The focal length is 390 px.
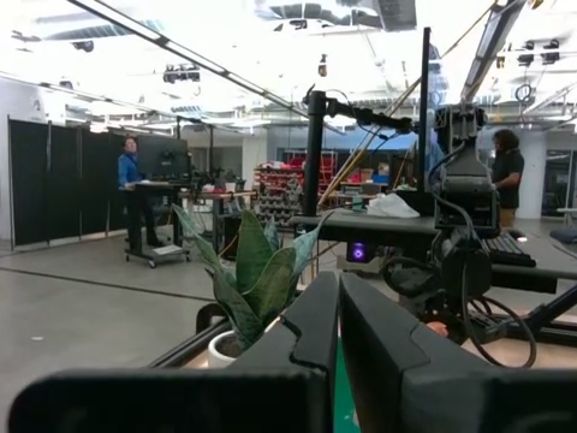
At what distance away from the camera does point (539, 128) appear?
176.53 inches

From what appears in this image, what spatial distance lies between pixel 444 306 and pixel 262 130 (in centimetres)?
478.4

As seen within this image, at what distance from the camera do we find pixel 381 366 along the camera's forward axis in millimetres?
66

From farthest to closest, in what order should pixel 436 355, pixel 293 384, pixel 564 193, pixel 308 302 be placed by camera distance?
pixel 564 193
pixel 308 302
pixel 436 355
pixel 293 384

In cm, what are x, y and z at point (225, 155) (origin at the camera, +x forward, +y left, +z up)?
(531.6, 84.7, 82.0)

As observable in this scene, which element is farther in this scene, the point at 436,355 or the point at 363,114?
the point at 363,114

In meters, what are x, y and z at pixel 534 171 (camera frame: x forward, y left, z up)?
(4.522, -2.943, 0.539)

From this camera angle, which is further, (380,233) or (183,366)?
(380,233)

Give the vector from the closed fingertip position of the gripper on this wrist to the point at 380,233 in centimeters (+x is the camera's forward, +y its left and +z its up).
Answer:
(82.1, -20.8, -2.2)

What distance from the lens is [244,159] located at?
17.215 feet

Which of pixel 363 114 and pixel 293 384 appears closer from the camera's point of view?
pixel 293 384

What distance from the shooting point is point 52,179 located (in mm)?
4316

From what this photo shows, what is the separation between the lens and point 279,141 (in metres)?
5.104

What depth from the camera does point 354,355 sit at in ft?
0.275

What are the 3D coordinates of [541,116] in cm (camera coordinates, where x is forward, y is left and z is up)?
(445.5, -298.7, 118.4)

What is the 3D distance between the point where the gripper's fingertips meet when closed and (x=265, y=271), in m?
0.305

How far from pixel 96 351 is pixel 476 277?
2.219 metres

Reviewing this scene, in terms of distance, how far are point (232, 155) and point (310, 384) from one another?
17.680 feet

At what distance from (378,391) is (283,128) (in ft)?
16.870

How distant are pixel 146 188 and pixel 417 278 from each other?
12.450 feet

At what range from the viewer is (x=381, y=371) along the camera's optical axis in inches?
2.60

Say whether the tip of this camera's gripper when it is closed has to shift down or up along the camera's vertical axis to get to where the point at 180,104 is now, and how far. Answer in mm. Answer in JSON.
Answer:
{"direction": "up", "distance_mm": 1480}

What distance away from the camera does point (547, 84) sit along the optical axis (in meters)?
4.376

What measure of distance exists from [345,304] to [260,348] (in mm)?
29

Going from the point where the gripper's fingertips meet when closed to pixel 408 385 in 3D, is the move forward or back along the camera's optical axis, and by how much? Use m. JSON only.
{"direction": "back", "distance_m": 0.054}

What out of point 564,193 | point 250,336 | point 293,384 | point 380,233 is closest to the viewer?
point 293,384

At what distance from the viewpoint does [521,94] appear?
4397 mm
